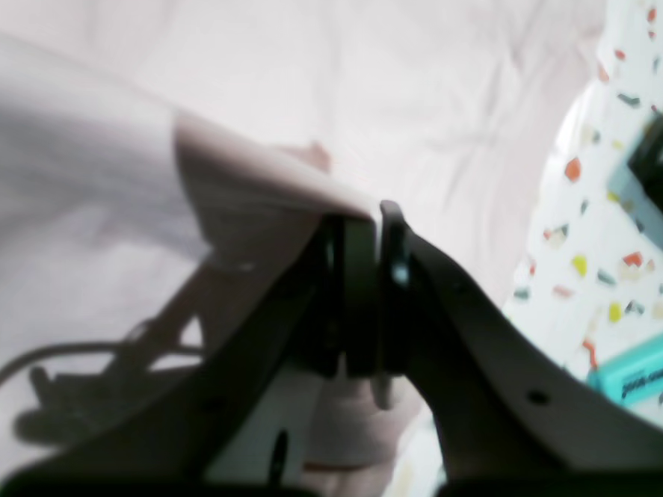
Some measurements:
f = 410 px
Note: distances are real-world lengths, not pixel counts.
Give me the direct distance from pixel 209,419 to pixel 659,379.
241 mm.
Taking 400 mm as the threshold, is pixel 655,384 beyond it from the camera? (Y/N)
N.
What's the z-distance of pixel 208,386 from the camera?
64 mm.
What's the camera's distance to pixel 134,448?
53 mm.
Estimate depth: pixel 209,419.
57 mm.
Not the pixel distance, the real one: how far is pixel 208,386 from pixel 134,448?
13 mm.
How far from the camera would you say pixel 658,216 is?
223 mm.
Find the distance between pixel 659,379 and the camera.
200 mm.
